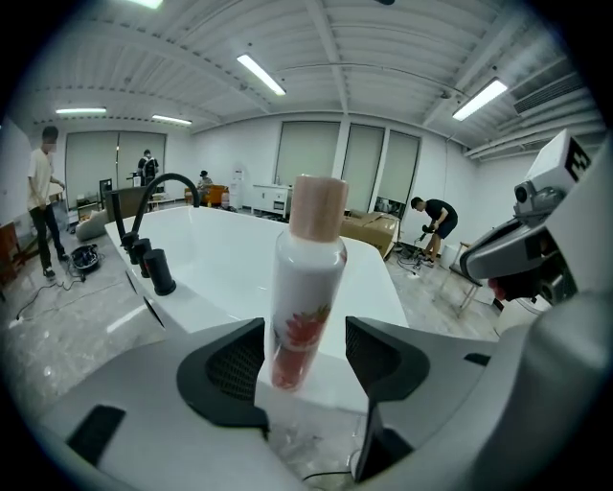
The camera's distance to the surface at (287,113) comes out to nine feet.
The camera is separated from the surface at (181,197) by fourteen feet.
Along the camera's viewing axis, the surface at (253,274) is three feet out.
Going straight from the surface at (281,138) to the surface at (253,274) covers thirteen feet.
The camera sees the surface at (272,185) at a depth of eleven feet.
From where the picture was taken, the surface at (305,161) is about eleven feet away.
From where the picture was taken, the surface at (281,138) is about eleven feet away.
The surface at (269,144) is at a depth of eleven feet.
